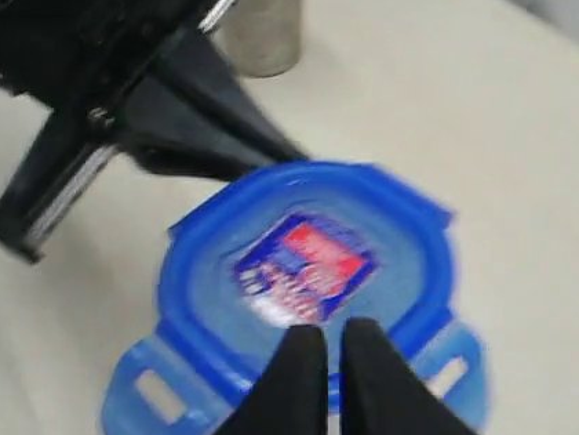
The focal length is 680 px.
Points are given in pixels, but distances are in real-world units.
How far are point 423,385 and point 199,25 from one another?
0.692 ft

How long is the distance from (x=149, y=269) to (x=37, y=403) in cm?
10.3

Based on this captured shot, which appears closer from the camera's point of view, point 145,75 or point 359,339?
point 359,339

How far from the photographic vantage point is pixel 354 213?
0.220 metres

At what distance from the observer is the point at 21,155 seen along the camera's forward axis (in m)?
0.522

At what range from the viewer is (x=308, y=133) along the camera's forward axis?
52.0 cm

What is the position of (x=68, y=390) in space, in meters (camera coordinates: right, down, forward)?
(-0.123, 0.096, 0.383)

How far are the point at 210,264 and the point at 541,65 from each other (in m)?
0.446

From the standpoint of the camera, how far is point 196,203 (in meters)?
0.476

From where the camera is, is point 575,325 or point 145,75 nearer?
point 145,75

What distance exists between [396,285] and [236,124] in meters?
0.096

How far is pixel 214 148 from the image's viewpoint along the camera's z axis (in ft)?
0.864

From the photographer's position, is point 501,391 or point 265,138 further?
point 501,391

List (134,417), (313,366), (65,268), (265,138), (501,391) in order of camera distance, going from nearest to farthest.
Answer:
(313,366)
(134,417)
(265,138)
(501,391)
(65,268)

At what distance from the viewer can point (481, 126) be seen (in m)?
0.515

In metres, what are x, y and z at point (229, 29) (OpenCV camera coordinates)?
(-0.047, -0.146, 0.531)

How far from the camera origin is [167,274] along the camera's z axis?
0.208 metres

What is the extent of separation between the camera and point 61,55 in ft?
0.862

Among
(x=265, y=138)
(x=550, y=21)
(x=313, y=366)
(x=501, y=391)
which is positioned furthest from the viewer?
(x=550, y=21)

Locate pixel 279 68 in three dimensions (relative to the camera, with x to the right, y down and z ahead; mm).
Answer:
(-8, -123, 559)

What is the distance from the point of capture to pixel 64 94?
265 millimetres

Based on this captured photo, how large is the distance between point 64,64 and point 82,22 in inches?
0.67

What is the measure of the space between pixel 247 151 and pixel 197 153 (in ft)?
0.066
